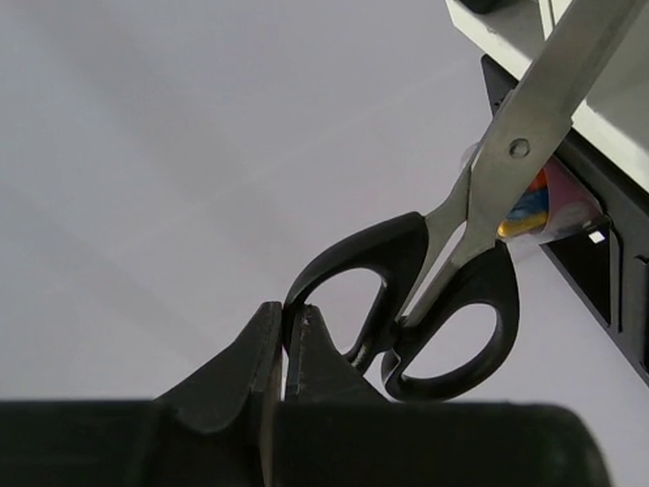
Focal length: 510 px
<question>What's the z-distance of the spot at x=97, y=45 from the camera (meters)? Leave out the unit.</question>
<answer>0.423</answer>
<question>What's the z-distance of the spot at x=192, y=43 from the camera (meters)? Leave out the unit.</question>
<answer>0.444</answer>
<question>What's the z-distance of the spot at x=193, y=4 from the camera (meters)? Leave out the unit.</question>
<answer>0.422</answer>
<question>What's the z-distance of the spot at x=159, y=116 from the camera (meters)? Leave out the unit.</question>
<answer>0.482</answer>
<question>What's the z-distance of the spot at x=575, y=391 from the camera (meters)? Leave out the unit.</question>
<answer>0.667</answer>
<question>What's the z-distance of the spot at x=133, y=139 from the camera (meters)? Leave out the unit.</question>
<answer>0.491</answer>
